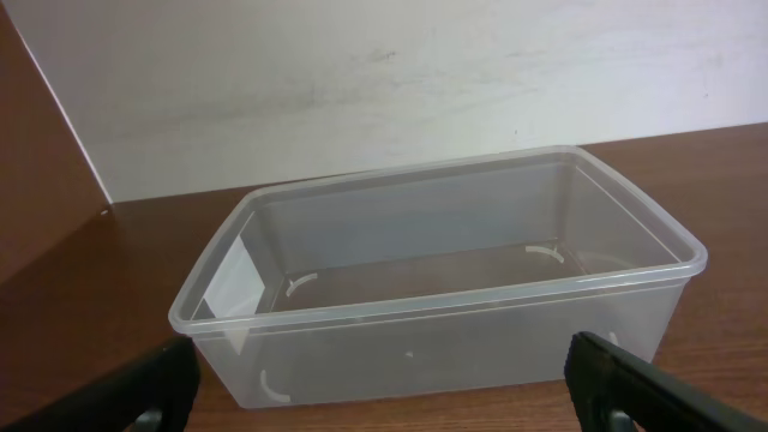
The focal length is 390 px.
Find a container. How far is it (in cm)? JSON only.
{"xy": [412, 281], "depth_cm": 38.1}
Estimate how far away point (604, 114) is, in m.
0.570
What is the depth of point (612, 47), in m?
0.526
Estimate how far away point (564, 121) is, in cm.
58.1
